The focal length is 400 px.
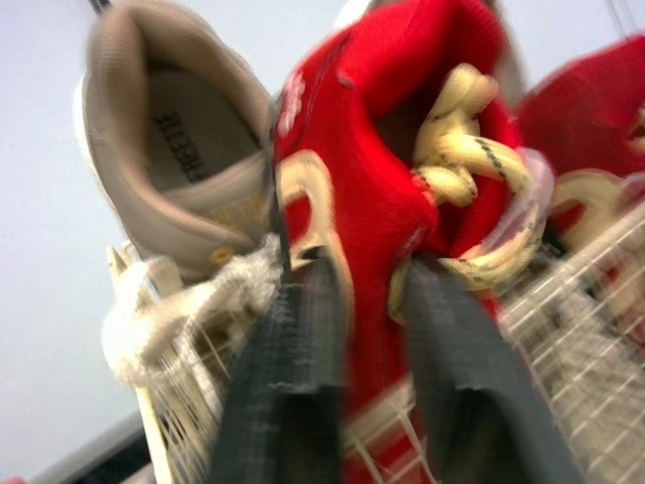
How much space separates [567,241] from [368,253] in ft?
0.415

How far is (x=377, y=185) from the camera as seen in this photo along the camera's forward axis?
8.8 centimetres

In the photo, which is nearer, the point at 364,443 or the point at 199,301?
the point at 364,443

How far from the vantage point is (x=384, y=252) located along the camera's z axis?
0.295 feet

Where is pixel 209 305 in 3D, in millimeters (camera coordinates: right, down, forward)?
(-40, 23, 138)

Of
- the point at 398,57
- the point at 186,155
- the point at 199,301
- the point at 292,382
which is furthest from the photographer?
the point at 186,155

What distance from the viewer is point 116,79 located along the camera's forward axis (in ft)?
0.485

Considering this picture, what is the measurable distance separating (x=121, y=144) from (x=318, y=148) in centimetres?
9.7

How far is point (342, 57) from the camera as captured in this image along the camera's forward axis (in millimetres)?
95

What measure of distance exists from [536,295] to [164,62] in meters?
0.163

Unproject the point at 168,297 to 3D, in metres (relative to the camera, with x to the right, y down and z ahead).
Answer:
(-0.055, 0.021, 0.138)

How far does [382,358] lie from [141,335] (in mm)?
70

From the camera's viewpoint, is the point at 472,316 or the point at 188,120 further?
the point at 188,120

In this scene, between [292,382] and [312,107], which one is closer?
[292,382]

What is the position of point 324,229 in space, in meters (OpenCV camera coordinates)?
(-0.001, -0.002, 0.101)

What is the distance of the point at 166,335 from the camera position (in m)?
0.121

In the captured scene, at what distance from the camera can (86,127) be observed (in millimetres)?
155

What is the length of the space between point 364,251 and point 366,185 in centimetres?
1.5

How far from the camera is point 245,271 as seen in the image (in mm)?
149

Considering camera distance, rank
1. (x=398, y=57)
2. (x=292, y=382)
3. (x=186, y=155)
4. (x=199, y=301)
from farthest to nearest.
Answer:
(x=186, y=155) → (x=199, y=301) → (x=398, y=57) → (x=292, y=382)

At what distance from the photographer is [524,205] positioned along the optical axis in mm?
95

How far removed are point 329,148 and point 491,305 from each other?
0.053m

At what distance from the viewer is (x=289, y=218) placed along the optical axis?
0.116m
